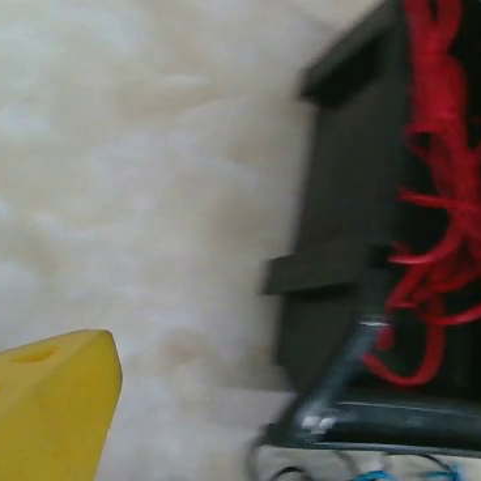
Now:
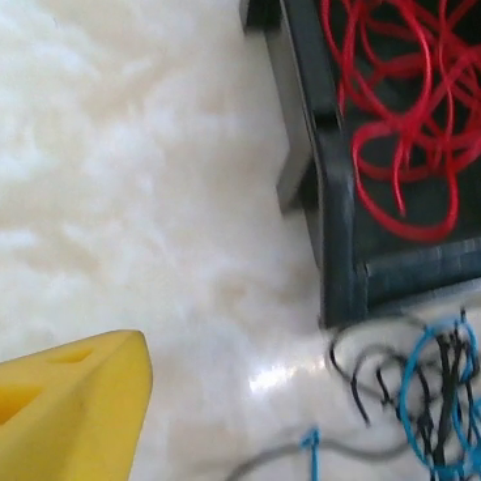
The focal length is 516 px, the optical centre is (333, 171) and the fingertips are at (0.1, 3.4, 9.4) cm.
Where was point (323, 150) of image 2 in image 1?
[363, 283]
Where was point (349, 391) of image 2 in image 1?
out of view
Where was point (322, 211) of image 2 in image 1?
[336, 335]
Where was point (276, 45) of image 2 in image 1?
[326, 125]
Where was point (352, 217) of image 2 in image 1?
[360, 356]
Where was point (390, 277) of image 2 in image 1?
[351, 413]
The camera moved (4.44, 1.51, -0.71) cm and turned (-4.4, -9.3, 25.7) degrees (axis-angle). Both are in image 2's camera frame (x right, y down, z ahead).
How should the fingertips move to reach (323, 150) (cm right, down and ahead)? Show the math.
Same point in image 1: (363, 283)
Lens distortion: small
Without the rotation = (363, 283) rotated by (4.4, 9.3, -25.7) degrees = (483, 203)
Shift in x = 483 - 323 = 160 px
Pixels from centre = 483 - 333 = 150 px
Depth = (focal length × move right - pixels from centre × move ahead) / shift = (516 × 4.44 - 150 × (-0.71)) / 160 = (2291.04 - (-106.5)) / 160 = 2397.54 / 160 = 15.0 cm
Right of the camera = (x - centre x) × depth / focal length = (323 - 333) × 15.0 / 516 = -0.3 cm
Down from the camera = (y - centre y) × depth / focal length = (150 - 171) × 15.0 / 516 = -0.6 cm
Offset = (right, down, depth) - fingertips = (-0.3, -0.6, 15.0) - (0.1, 3.4, 9.4) = (-0.4, -4.0, 5.6) cm
Would the fingertips close on that exact spot? no
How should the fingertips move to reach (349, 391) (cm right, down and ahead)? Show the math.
Same point in image 1: out of view, so can't triangulate
Depth by eye ≈ 19.7 cm
Right of the camera = (x - centre x) × depth / focal length = (349 - 333) × 19.7 / 516 = 0.6 cm
Down from the camera = (y - centre y) × depth / focal length = (391 - 171) × 19.7 / 516 = 8.4 cm
Offset = (right, down, depth) - fingertips = (0.6, 8.4, 19.7) - (0.1, 3.4, 9.4) = (0.5, 5.0, 10.3) cm
Would the fingertips close on that exact spot? no
